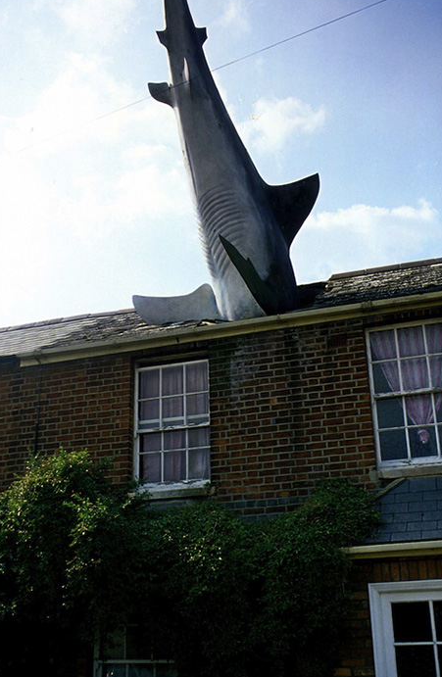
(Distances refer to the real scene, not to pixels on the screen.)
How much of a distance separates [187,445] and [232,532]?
1835 millimetres

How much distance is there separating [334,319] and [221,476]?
2.25 meters

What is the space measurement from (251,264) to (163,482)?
286cm

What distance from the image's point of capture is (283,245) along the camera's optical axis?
467 inches

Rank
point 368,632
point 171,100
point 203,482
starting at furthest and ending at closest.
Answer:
point 171,100 > point 203,482 > point 368,632

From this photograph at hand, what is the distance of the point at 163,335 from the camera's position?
10.3 metres

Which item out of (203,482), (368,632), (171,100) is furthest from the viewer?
(171,100)

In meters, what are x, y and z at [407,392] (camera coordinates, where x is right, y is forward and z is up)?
(2.06, 9.33, -0.60)

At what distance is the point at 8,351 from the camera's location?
1173 cm

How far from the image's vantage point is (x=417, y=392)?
30.4 ft

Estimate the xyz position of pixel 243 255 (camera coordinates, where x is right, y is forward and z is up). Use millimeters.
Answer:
(303, 11304, 1122)

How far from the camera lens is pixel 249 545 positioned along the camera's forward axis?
841cm

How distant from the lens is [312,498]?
29.6 feet

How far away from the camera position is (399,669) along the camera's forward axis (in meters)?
7.99

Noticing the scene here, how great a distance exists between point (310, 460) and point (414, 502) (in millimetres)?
1294

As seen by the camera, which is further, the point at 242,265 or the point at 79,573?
the point at 242,265

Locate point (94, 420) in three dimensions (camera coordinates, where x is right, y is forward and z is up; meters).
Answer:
(-1.58, 10.53, -1.03)

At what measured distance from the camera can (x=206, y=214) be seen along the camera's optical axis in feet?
38.2

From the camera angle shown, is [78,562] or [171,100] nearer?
[78,562]

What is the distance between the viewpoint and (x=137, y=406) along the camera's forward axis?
10609mm

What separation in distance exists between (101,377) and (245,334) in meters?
1.96

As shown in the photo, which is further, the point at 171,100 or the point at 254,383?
the point at 171,100

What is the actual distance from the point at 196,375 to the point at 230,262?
177 cm
